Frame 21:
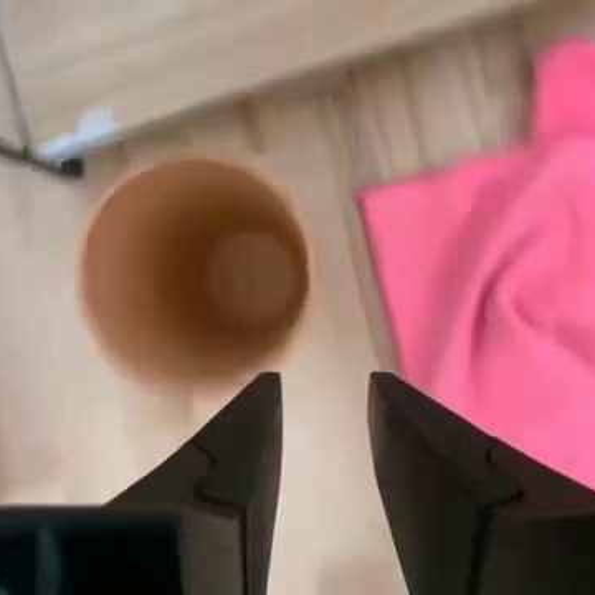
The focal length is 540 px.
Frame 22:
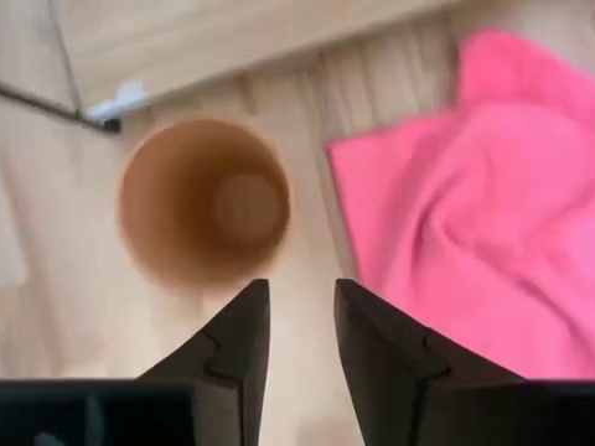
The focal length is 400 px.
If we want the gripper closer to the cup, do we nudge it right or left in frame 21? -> Left
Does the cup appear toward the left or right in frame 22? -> Left
